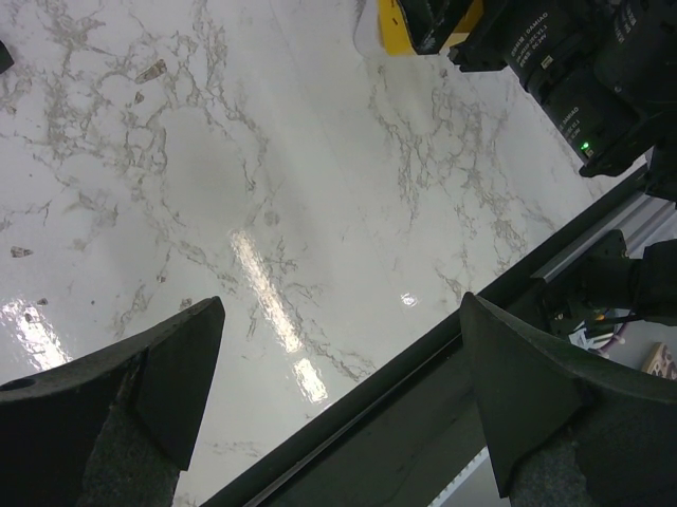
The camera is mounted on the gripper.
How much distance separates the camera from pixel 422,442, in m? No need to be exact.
0.40 metres.
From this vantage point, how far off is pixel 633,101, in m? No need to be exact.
0.21 metres.
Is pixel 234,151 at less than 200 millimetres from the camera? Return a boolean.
False
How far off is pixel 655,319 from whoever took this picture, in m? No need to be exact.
0.44 metres.
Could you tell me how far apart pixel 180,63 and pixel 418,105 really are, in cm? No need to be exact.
22 centimetres.
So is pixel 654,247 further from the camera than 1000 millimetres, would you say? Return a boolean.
False
